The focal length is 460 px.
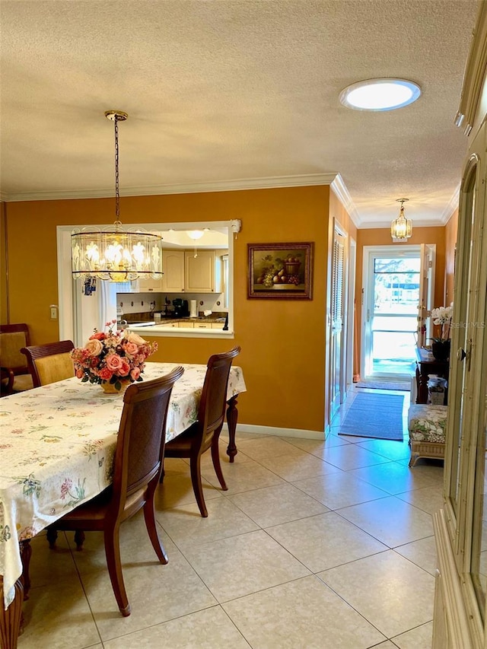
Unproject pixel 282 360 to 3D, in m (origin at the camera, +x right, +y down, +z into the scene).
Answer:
(0.37, 0.34, 4.36)

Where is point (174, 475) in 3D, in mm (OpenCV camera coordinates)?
(-526, 1152, 3535)

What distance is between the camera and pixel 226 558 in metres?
2.44

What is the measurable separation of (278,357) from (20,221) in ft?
10.4

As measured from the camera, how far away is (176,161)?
3646 mm

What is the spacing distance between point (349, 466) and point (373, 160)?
7.91 ft

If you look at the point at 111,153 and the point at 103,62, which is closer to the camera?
the point at 103,62

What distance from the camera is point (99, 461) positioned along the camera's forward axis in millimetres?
1917

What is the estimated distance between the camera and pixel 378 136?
9.71 ft

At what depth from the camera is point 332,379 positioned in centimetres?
479

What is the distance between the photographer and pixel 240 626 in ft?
6.37

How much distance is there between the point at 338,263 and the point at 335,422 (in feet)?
5.54

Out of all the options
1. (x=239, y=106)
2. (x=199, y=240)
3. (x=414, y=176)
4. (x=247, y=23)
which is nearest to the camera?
(x=247, y=23)

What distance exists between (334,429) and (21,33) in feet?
13.3

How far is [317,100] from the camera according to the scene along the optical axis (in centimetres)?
239

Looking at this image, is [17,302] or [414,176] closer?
[414,176]

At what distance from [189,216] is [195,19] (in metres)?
2.88

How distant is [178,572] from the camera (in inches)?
90.9

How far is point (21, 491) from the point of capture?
5.04 ft

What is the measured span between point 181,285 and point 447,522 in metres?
6.50

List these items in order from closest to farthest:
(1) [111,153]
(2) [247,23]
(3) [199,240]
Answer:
(2) [247,23] < (1) [111,153] < (3) [199,240]

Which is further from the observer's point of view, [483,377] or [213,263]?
[213,263]

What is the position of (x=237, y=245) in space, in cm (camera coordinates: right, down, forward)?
(-5, -76, 442)
